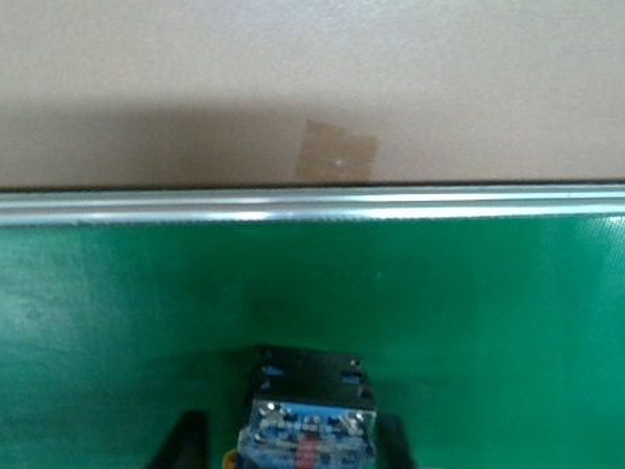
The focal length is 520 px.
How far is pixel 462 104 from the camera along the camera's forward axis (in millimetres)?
200

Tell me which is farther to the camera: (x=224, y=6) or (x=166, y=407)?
(x=224, y=6)

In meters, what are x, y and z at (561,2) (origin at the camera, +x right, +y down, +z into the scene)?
(0.091, -0.085, 0.189)

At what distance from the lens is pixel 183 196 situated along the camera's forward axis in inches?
6.13

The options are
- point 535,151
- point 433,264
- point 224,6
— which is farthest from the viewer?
point 535,151

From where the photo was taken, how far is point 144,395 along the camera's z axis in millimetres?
163

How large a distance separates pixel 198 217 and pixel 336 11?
9.6 cm

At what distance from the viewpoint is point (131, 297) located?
15.1cm

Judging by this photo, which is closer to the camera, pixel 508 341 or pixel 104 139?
pixel 508 341

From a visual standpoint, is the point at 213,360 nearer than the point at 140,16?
Yes

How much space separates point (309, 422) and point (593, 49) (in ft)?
0.56

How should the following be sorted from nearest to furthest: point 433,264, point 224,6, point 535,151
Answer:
point 433,264
point 224,6
point 535,151

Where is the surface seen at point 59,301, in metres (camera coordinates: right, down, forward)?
(-0.072, 0.019, 0.150)

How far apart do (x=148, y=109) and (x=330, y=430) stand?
0.14m

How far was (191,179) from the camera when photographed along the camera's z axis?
8.11 inches

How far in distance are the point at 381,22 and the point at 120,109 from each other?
0.10 m

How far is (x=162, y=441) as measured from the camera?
169mm

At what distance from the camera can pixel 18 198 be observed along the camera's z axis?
15.0 cm

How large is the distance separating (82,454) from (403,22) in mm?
185

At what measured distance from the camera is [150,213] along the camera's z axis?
0.468ft

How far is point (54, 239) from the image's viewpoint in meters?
0.14

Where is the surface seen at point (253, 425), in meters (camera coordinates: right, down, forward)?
(-0.014, 0.046, 0.125)

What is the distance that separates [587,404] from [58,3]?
0.745 feet
